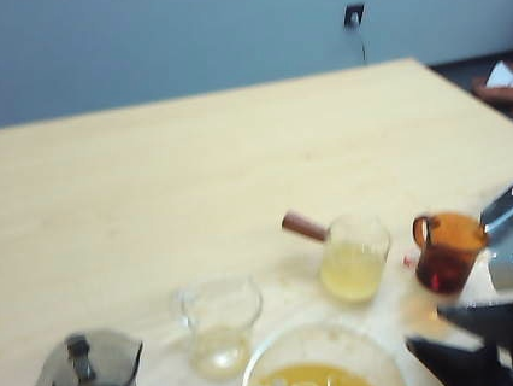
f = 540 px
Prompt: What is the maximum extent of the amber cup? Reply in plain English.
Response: 7.7 cm, roughly.

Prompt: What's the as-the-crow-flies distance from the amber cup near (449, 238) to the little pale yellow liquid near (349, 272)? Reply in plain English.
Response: Around 10.1 cm, point to point.

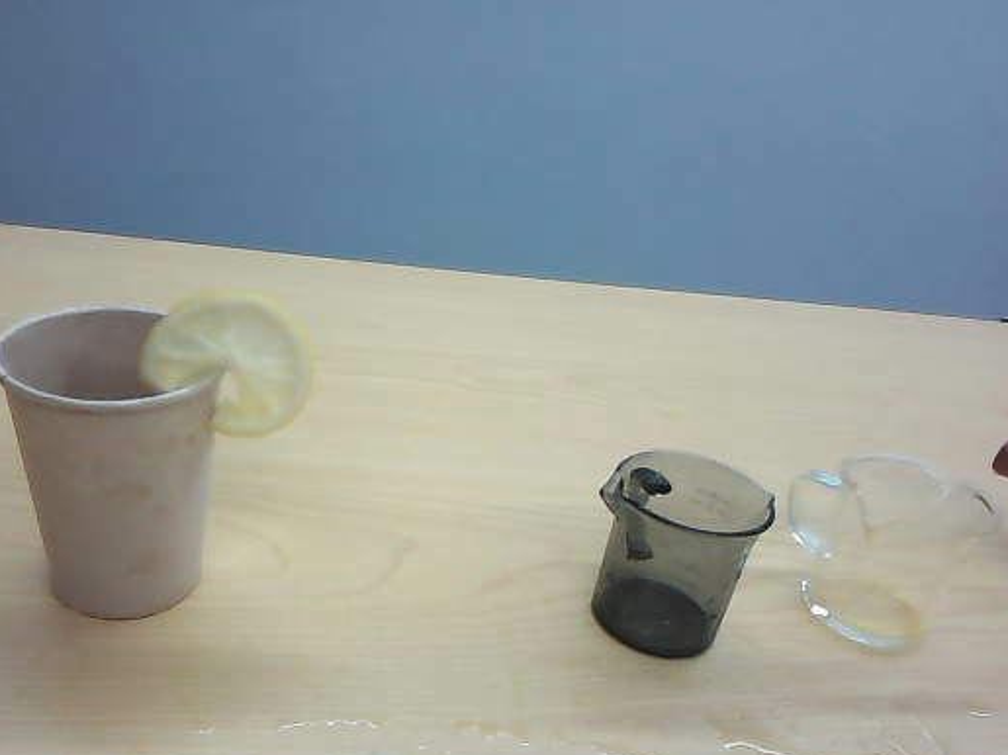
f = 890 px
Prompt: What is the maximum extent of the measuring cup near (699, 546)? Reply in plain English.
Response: 8.1 cm, roughly.

